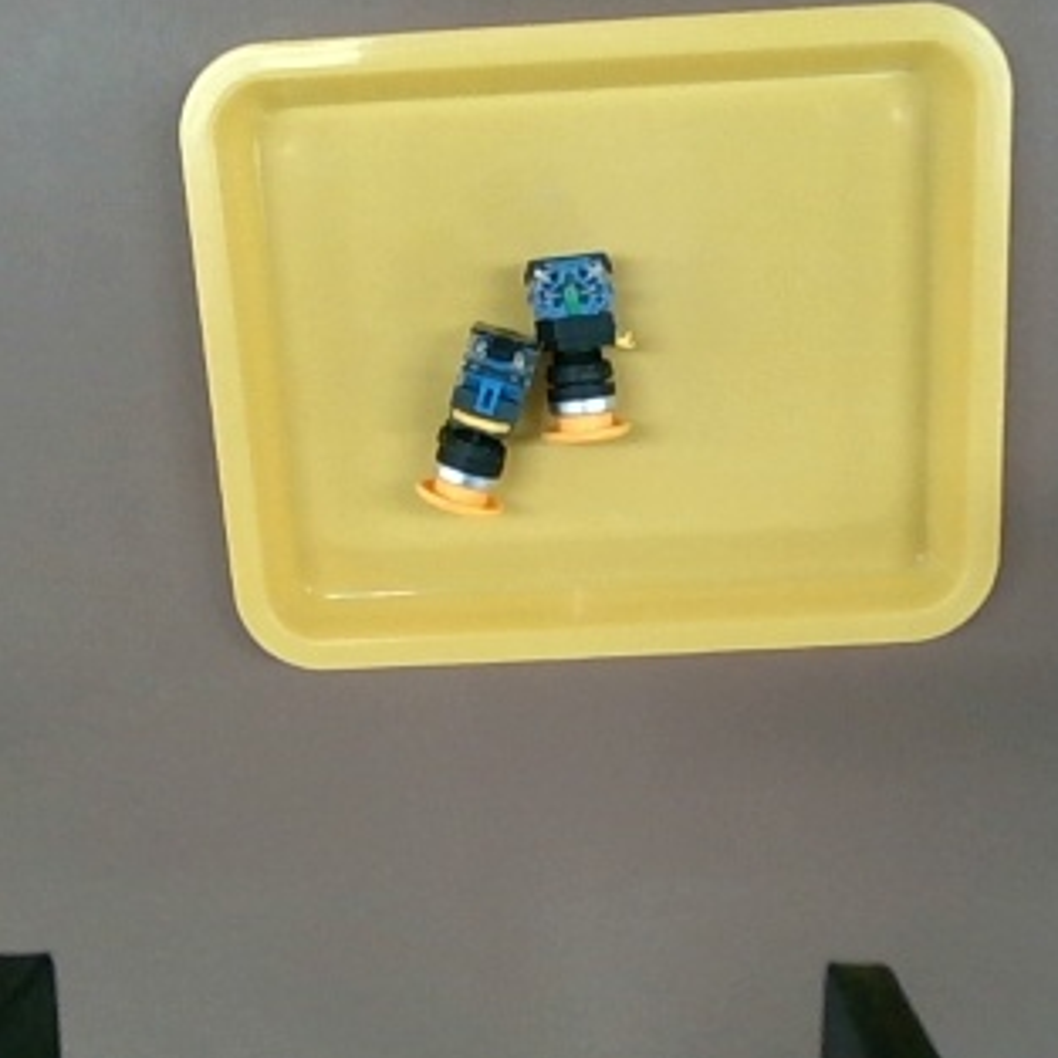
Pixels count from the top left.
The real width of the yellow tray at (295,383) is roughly 13.2 in.
